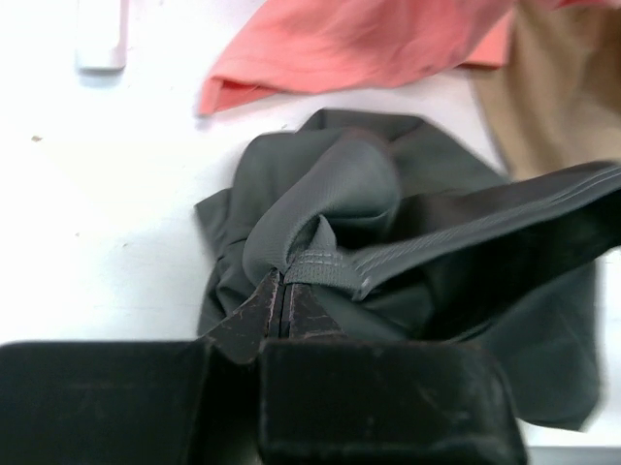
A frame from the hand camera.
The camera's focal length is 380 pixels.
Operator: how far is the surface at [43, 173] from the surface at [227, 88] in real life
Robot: 0.150 m.
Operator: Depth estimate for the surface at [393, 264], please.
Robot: 0.138 m.
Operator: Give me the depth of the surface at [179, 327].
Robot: 0.269 m.
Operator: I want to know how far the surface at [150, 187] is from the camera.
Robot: 0.286 m.
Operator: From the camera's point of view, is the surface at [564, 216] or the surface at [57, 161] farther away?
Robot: The surface at [57, 161].
